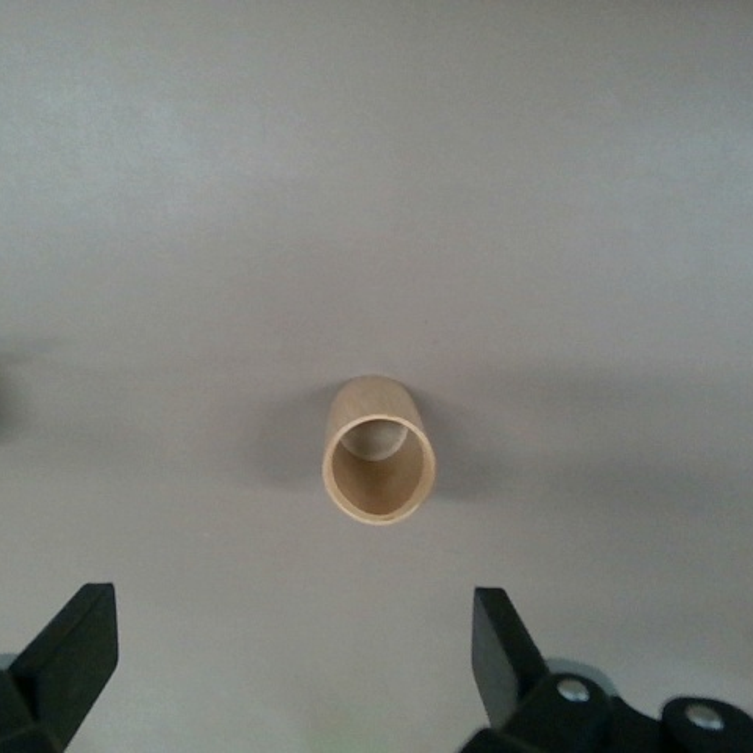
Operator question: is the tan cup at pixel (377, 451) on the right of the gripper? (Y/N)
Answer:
Y
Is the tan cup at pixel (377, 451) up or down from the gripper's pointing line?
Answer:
down
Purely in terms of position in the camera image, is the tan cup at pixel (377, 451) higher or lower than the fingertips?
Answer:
higher
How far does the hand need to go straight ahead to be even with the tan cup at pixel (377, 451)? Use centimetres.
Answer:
38 cm
